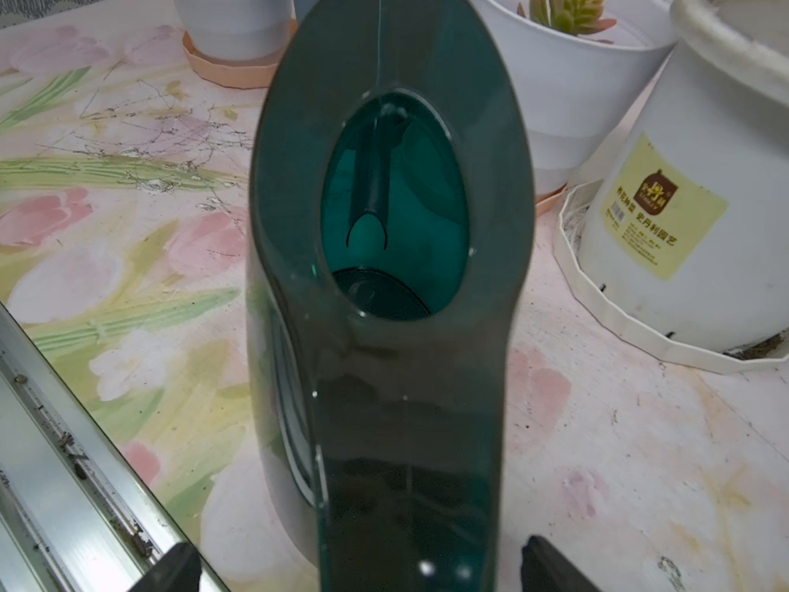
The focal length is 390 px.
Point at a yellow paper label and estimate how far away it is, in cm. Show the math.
Location: (661, 211)
Edge pixels: (616, 179), (697, 244)
Span in the image = √((697 − 616)² + (244 − 179)²) = 104 px
Actual span ≈ 5.6 cm
Distance from the camera = focal length × actual span ÷ span in the image = 390 × 5.6 ÷ 104 = 21.0 cm
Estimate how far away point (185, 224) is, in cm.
29.0
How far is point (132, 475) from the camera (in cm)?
19.4
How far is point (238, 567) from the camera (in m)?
0.174
